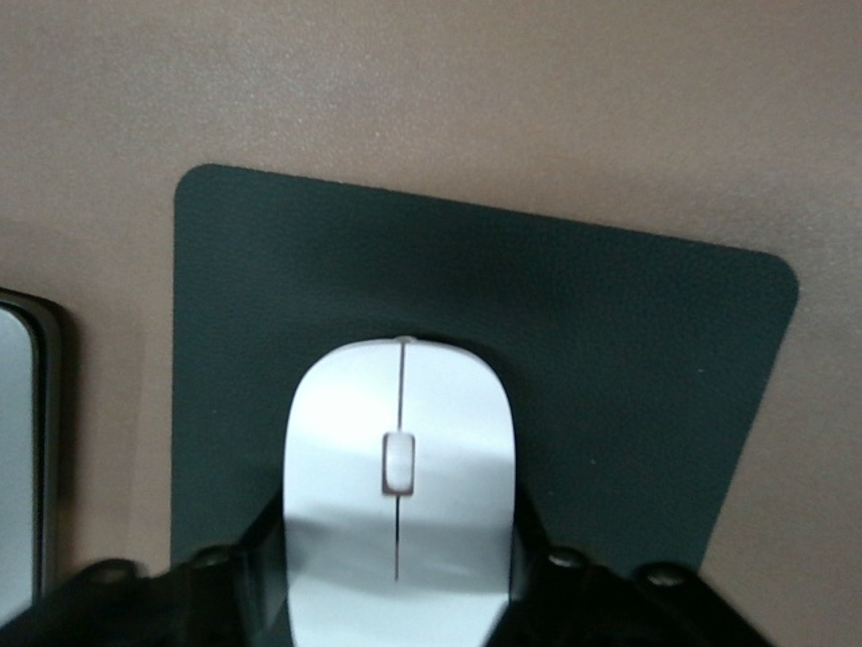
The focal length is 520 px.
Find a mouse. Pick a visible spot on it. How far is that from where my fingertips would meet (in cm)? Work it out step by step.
Where the fingertips would meet: pixel (402, 526), depth: about 16.4 cm
Mouse: pixel (399, 441), depth: about 13.1 cm
Ahead = object depth - fingertip depth = 13.1 - 16.4 = -3.3 cm
Right of the fingertips: about 0.1 cm
Down from the fingertips: about -3.4 cm
Distance = sqrt(ahead^2 + right^2 + down^2) = sqrt((-3.3)^2 + 0.1^2 + (-3.4)^2) = 4.7 cm
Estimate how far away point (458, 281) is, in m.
0.139
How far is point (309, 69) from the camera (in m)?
0.128
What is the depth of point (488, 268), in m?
0.137
